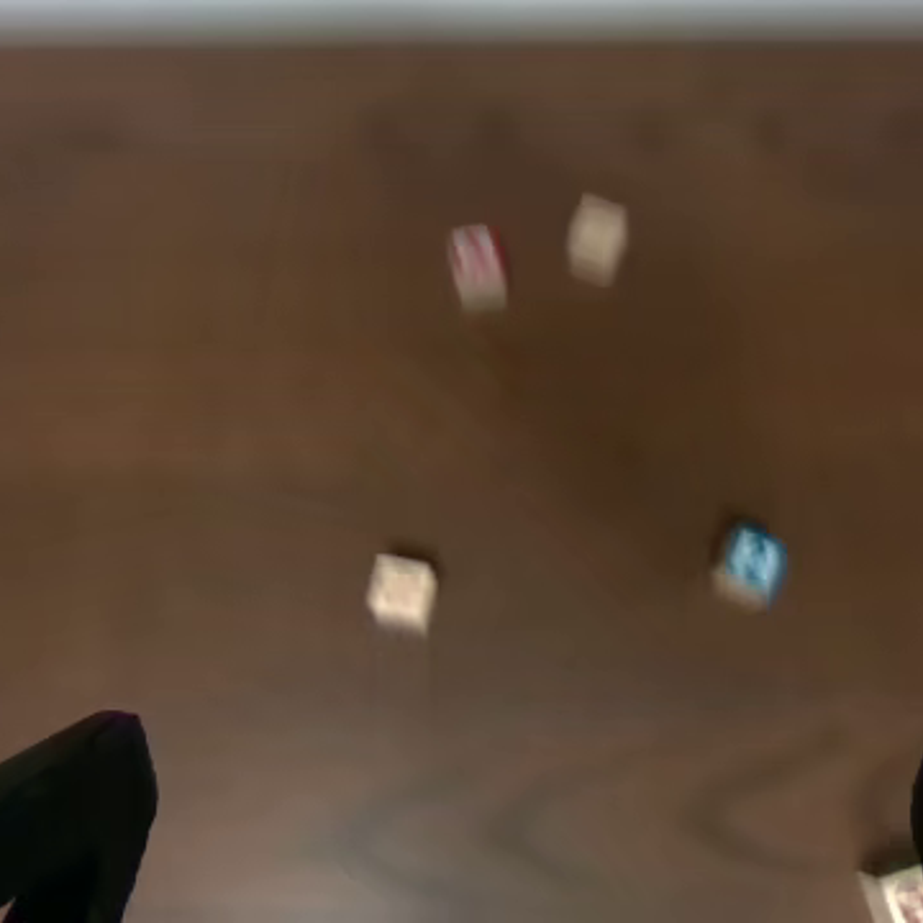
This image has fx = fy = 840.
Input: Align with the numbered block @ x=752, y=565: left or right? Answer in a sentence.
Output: With the gripper as reference, the numbered block @ x=752, y=565 sits to the right.
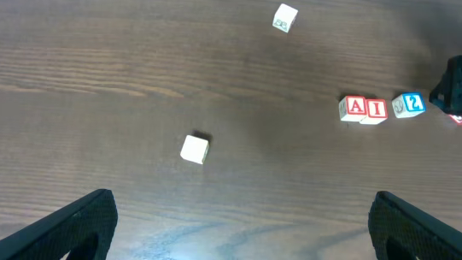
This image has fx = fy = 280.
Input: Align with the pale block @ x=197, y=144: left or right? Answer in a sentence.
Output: With the gripper as reference, the pale block @ x=197, y=144 sits to the left.
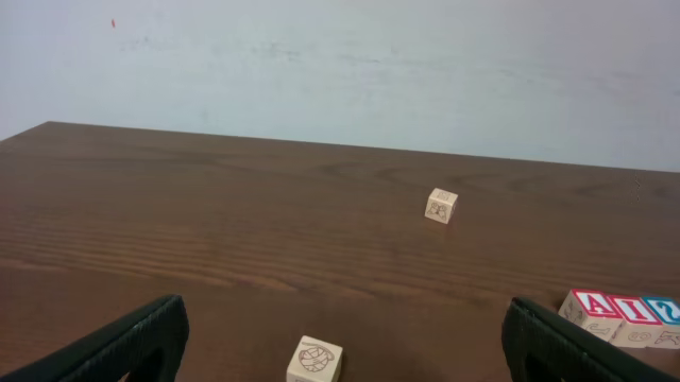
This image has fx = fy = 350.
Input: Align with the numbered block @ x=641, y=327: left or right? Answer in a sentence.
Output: With the gripper as reference, the numbered block @ x=641, y=327 sits to the right.
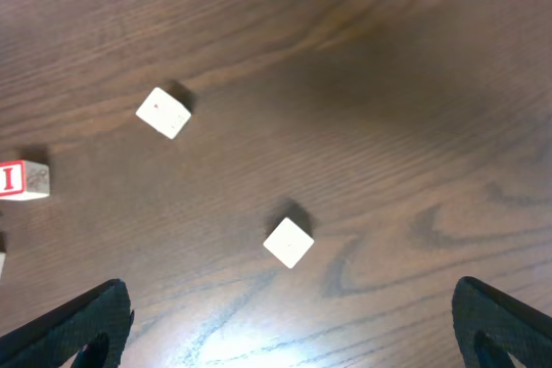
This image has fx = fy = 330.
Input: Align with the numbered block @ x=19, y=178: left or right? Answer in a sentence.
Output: With the gripper as reference, the numbered block @ x=19, y=178 sits to the left.
